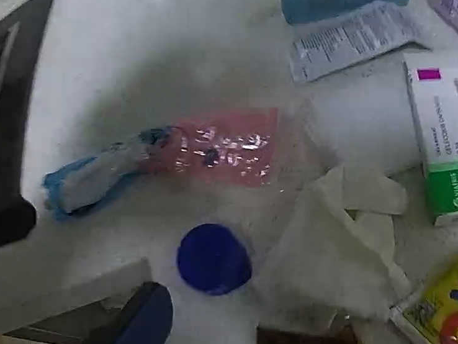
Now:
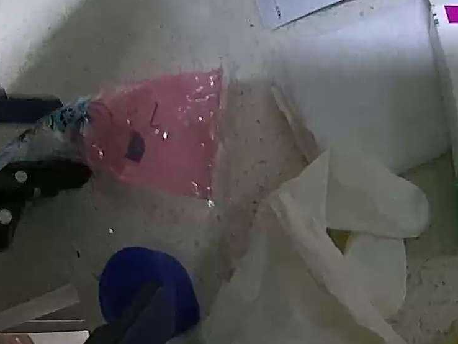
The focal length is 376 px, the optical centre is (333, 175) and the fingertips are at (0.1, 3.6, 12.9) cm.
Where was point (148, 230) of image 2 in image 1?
[217, 213]
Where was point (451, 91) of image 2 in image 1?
[419, 123]
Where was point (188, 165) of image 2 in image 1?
[255, 165]
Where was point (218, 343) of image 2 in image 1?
[269, 283]
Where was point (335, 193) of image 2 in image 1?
[347, 187]
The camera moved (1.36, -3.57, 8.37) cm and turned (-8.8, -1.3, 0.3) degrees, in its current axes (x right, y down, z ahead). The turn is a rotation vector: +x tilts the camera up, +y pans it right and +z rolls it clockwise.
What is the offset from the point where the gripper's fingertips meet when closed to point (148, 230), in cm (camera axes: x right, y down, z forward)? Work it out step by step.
In image 1: (217, 213)
Lens distortion: too large to triangulate
Depth ~ 16.4 cm
Right of the camera ~ -8.9 cm
Down from the camera ~ 2.6 cm
From the fingertips = (right, down, depth) - fingertips = (-8.9, 2.6, 16.4) - (0.1, 3.6, 12.9) = (-9.0, -1.0, 3.5) cm
Between the fingers? no
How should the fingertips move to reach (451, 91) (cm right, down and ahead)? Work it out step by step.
In image 1: (419, 123)
Lens distortion: too large to triangulate
Depth ~ 14.1 cm
Right of the camera ~ 4.7 cm
Down from the camera ~ -3.3 cm
From the fingertips = (right, down, depth) - fingertips = (4.7, -3.3, 14.1) - (0.1, 3.6, 12.9) = (4.6, -6.9, 1.2) cm
Between the fingers? no
